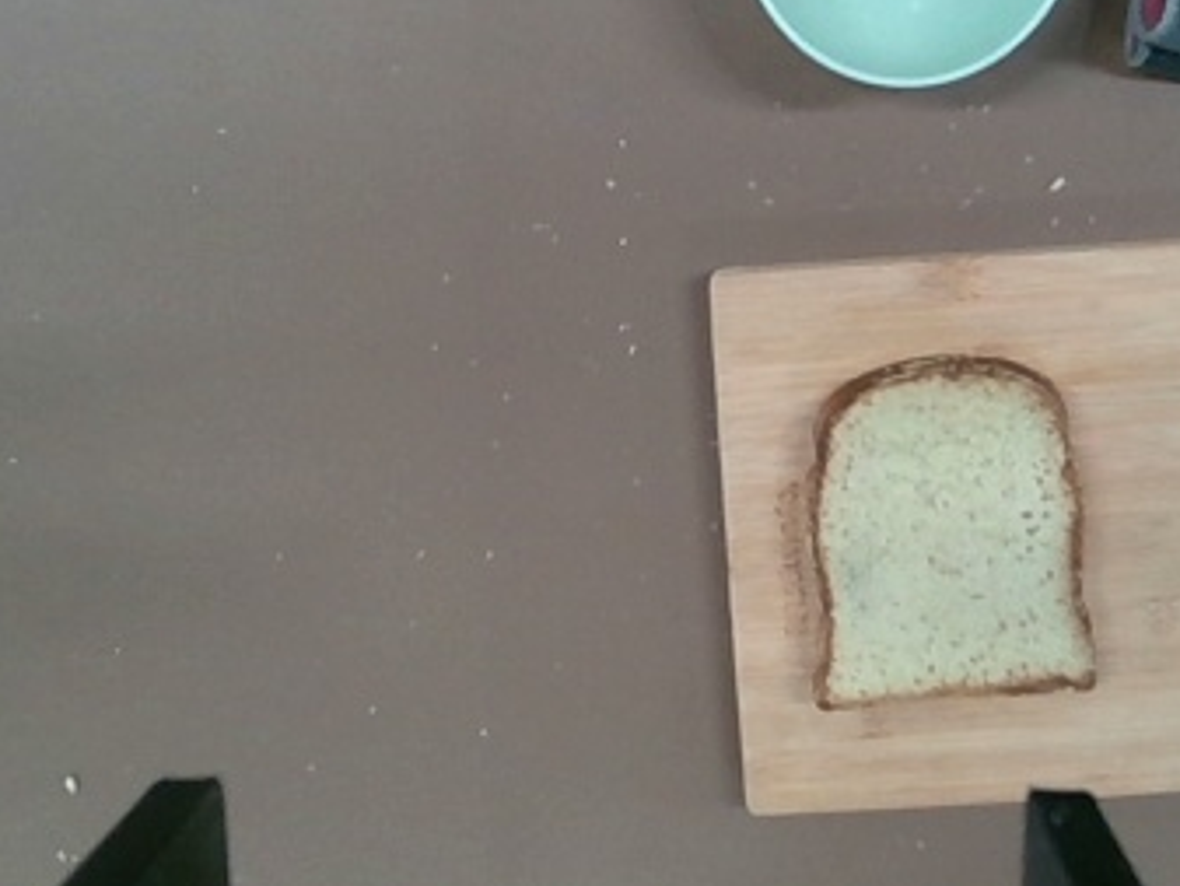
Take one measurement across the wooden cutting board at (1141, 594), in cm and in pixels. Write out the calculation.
Physical size ~ 23.6 cm
Edge pixels: (1119, 245), (1154, 790)
Size in the image = sqrt((1154 - 1119)**2 + (790 - 245)**2) = 546 px
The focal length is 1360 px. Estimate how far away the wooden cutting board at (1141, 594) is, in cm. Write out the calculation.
Depth = focal length * physical size / size in the image = 1360 * 23.6 / 546 = 58.8 cm
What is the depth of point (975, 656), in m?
0.567
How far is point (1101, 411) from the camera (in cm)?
54.6
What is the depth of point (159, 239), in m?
0.552
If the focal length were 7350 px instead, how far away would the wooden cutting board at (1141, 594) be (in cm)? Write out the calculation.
Depth = focal length * physical size / size in the image = 7350 * 23.6 / 546 = 317.7 cm
